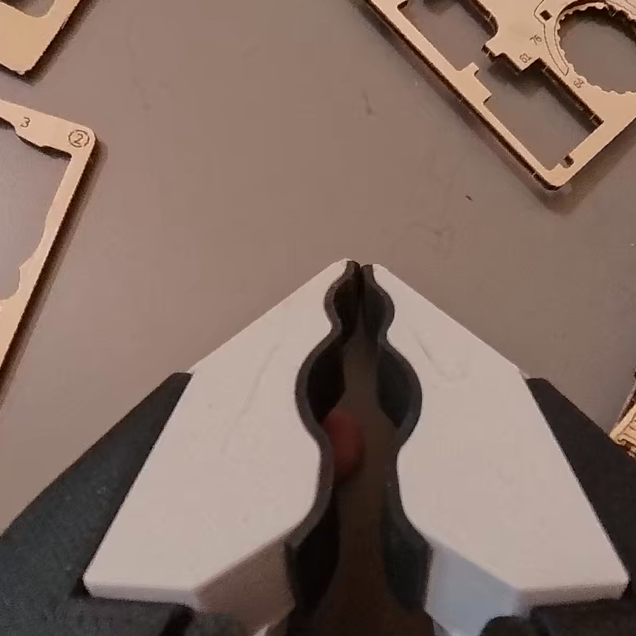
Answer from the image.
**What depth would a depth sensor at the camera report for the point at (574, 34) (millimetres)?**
180

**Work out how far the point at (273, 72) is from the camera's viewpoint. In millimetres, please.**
166

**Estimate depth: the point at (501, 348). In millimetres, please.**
153

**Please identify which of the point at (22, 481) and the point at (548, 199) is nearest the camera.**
point at (22, 481)

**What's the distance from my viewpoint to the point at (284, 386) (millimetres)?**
94

